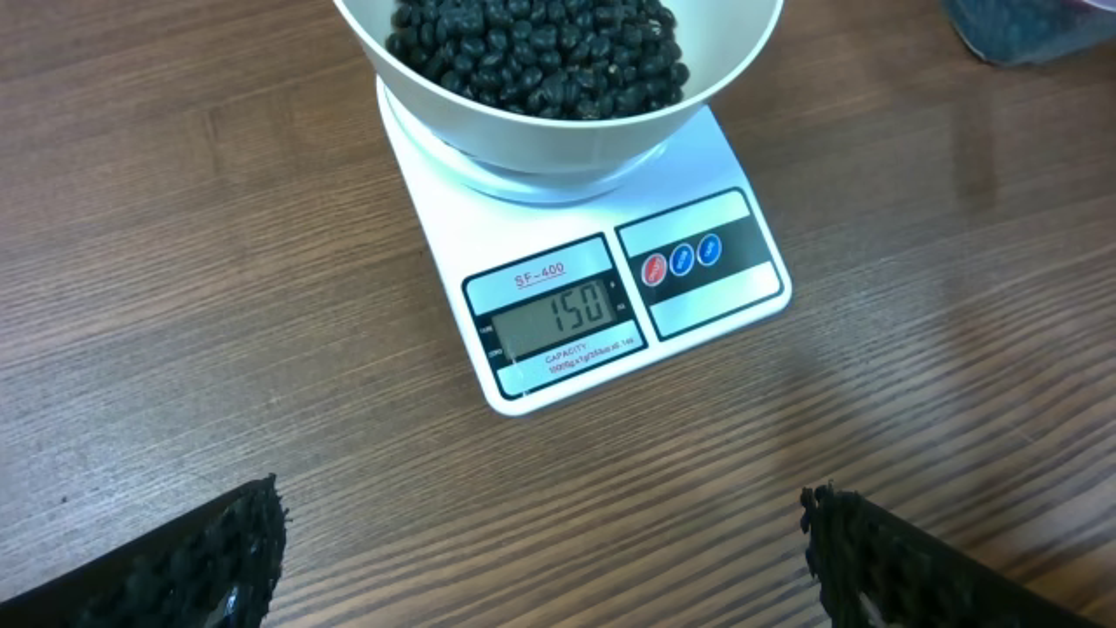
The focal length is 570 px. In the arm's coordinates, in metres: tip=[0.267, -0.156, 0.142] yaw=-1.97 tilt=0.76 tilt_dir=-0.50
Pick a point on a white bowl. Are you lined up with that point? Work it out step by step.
White bowl: at (529, 145)
Spot straight below the gripper: (522, 499)
Offset right in the picture ≈ -0.005 m
Offset up in the picture ≈ 0.113 m
Picture right, in the arm's axes = (cos(yaw), sin(yaw)) = (cos(-1.97), sin(-1.97)) = (-0.389, -0.921)
Picture up, in the arm's axes = (-sin(yaw), cos(yaw)) = (0.921, -0.389)
Move = offset right · picture right + offset up · picture up = -0.005 · (-0.389, -0.921) + 0.113 · (0.921, -0.389) = (0.106, -0.039) m
Target = tip + move = (0.267, -0.156) + (0.106, -0.039) = (0.373, -0.195) m
Length of the move = √(0.106² + (-0.039)²) = 0.113 m
Lined up (within 0.02 m)? 0.113 ≥ 0.02, so no
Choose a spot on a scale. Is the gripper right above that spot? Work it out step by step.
Scale: at (611, 267)
Spot straight below the gripper: (522, 499)
Offset right in the picture ≈ 0.035 m
Offset up in the picture ≈ 0.099 m
Picture right, in the arm's axes = (cos(yaw), sin(yaw)) = (cos(-1.97), sin(-1.97)) = (-0.389, -0.921)
Picture up, in the arm's axes = (-sin(yaw), cos(yaw)) = (0.921, -0.389)
Move = offset right · picture right + offset up · picture up = 0.035 · (-0.389, -0.921) + 0.099 · (0.921, -0.389) = (0.078, -0.071) m
Target = tip + move = (0.267, -0.156) + (0.078, -0.071) = (0.345, -0.227) m
Length of the move = √(0.078² + (-0.071)²) = 0.105 m
Lined up (within 0.02 m)? 0.105 ≥ 0.02, so no
